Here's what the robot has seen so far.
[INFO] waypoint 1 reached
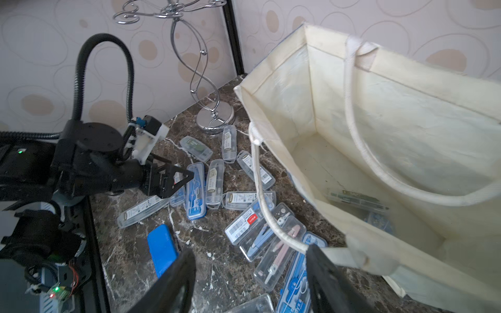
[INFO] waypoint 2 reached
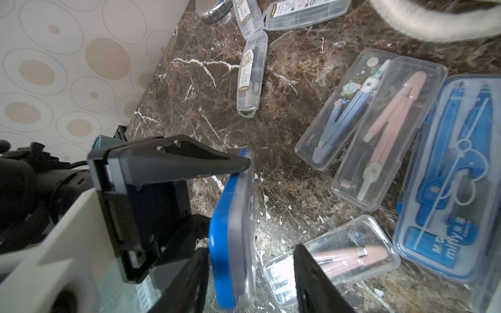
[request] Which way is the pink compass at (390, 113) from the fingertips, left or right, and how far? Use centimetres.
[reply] 13.9 centimeters right.
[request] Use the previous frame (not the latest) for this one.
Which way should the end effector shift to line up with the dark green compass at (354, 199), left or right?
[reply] Right.
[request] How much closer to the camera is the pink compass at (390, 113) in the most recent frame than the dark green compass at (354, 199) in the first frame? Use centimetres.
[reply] 21.2 centimeters.
